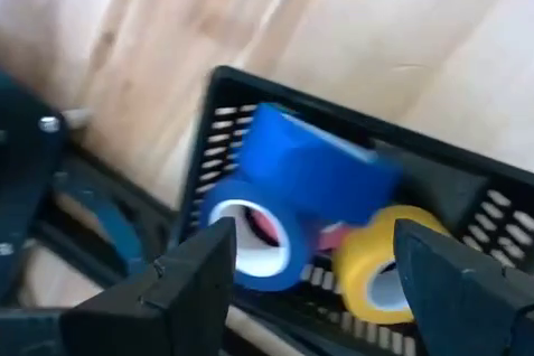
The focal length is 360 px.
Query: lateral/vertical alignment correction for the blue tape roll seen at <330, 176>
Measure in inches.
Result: The move is 0.3 inches right and 0.3 inches up.
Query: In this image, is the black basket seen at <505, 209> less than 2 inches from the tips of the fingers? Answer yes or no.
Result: no
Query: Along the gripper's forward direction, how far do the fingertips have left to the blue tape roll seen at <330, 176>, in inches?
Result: The blue tape roll seen at <330, 176> is 1.2 inches ahead.
